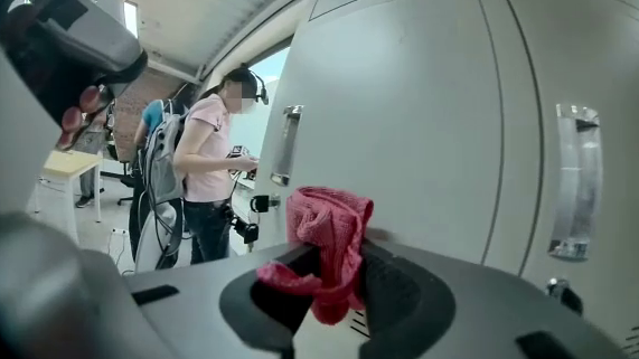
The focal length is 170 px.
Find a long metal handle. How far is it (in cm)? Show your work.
Position in the image: (292, 112)
Edge pixels: (279, 184), (293, 106)
Size in the image = √((293 - 279)² + (184 - 106)²) = 79 px
Real size ≈ 10.6 cm
Depth = focal length × real size / size in the image = 170 × 10.6 / 79 = 22.8 cm
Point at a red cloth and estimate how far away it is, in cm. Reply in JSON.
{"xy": [325, 217], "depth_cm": 9.5}
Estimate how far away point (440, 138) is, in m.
0.116
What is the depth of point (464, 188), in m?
0.101
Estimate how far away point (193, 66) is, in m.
2.251
